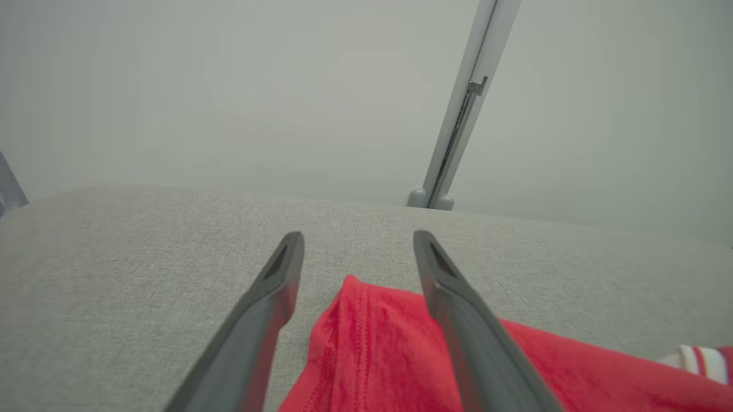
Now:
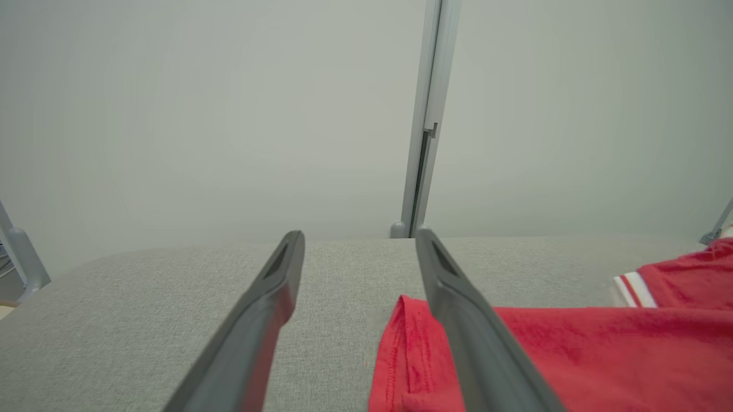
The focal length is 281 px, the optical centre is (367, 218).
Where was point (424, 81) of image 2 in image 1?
[481, 21]
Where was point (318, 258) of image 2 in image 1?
[340, 221]
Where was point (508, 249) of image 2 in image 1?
[563, 238]
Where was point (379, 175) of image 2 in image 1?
[407, 132]
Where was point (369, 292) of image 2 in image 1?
[408, 275]
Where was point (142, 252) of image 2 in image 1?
[124, 188]
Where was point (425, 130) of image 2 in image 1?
[470, 85]
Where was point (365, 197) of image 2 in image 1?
[388, 155]
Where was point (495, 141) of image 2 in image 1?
[547, 109]
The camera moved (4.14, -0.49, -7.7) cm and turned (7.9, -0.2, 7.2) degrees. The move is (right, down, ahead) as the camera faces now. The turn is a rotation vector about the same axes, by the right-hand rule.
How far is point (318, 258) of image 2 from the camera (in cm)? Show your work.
Match in image 1: (340, 221)
Lens distortion: small
Corrected for the turn = (340, 221) rotated by (-7.9, 0.2, -7.2) degrees = (344, 263)
Shift in x = 344 - 318 = 26 px
Pixels from centre = 344 - 367 = -23 px
Depth = (focal length * move right - pixels from centre * move ahead) / shift = (281 * 4.14 - (-23) * (-7.7)) / 26 = (1163.34 - 177.1) / 26 = 986.24 / 26 = 37.9 cm
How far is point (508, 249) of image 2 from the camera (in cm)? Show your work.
Match in image 1: (563, 238)
Lens distortion: small
Corrected for the turn = (563, 238) rotated by (-7.9, 0.2, -7.2) degrees = (571, 252)
Shift in x = 571 - 508 = 63 px
Pixels from centre = 571 - 367 = 204 px
Depth = (focal length * move right - pixels from centre * move ahead) / shift = (281 * 4.14 - 204 * (-7.7)) / 63 = (1163.34 - (-1570.8)) / 63 = 2734.14 / 63 = 43.4 cm
